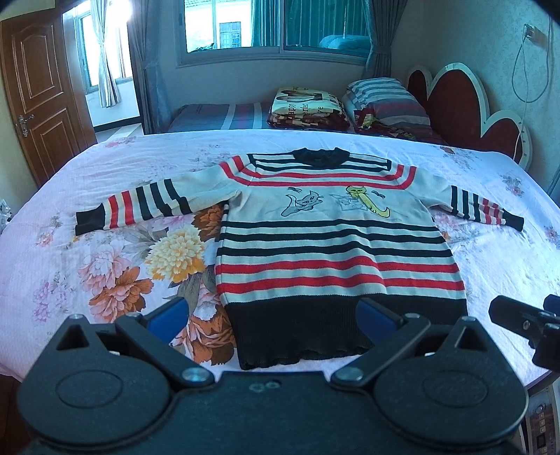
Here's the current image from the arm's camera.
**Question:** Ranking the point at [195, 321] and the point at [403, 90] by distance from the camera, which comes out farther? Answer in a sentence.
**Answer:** Out of the point at [195, 321] and the point at [403, 90], the one further from the camera is the point at [403, 90].

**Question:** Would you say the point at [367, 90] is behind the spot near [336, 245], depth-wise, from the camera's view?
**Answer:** Yes

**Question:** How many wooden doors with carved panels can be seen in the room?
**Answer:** There is one wooden door.

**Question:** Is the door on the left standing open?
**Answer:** Yes, it's open.

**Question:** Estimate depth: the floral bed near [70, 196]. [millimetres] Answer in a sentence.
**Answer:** The floral bed near [70, 196] lies at roughly 548 mm from the camera.

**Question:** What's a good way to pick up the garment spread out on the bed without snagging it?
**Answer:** Grip a thick fold gently and lift slowly.

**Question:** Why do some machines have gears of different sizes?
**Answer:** Different-sized gears let a machine trade speed for turning force, or the other way around.

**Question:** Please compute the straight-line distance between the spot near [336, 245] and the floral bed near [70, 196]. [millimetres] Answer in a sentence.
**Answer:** The floral bed near [70, 196] lies at a distance from the spot near [336, 245] of about 675 mm.

